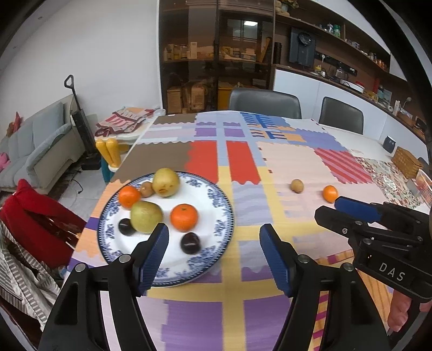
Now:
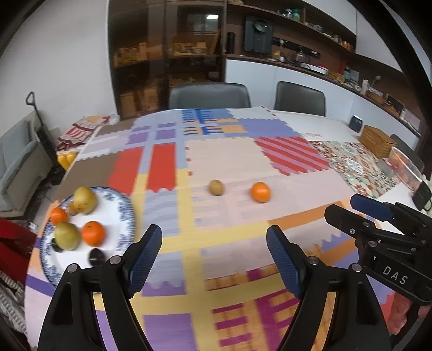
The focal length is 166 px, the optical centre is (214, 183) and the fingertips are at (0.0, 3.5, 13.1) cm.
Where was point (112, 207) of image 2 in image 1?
[200, 193]
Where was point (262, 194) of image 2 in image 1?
[332, 196]
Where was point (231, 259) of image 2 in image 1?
[315, 246]
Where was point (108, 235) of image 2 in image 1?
[200, 220]
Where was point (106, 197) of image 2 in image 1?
[190, 183]
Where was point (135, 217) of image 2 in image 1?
[230, 204]
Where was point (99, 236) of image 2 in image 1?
[194, 220]
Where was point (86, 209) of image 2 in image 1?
[168, 192]
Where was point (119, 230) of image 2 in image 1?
[214, 216]
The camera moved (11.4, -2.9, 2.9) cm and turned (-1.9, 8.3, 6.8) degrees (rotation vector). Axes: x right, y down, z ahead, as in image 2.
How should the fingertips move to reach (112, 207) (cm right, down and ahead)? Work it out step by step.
In image 1: (200, 193)
Lens distortion: too large to triangulate
Depth ≈ 25.1 cm
Right of the camera ≈ -17.7 cm
Down from the camera ≈ 4.2 cm
From the fingertips = (right, down, depth) − fingertips = (-17.7, 4.2, 25.1) − (0.0, 3.5, 13.1) = (-17.7, 0.7, 12.0) cm
Between the fingers? no
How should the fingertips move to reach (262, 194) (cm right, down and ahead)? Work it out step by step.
In image 1: (332, 196)
Lens distortion: too large to triangulate
Depth ≈ 26.8 cm
Right of the camera ≈ 8.1 cm
Down from the camera ≈ 1.8 cm
From the fingertips = (right, down, depth) − fingertips = (8.1, 1.8, 26.8) − (0.0, 3.5, 13.1) = (8.1, -1.7, 13.7) cm
Between the fingers? no
